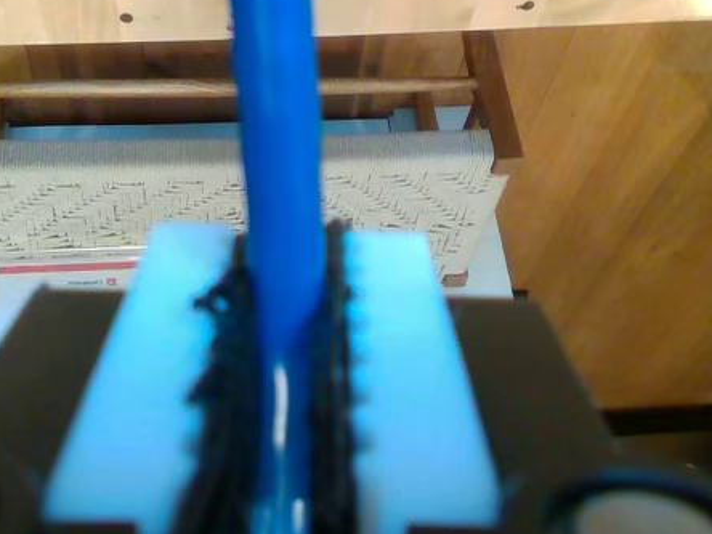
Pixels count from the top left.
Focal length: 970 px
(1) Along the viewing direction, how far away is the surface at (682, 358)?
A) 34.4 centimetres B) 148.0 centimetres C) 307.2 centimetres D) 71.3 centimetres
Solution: C
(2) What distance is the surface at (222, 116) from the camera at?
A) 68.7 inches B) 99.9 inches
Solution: A
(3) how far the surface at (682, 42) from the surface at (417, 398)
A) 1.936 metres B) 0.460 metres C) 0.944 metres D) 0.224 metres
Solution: A
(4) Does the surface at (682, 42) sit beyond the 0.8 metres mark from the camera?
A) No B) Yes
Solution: B
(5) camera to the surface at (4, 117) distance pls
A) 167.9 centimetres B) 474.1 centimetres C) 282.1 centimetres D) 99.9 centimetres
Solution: A
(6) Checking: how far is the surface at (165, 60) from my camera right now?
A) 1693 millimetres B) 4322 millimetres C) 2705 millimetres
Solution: A
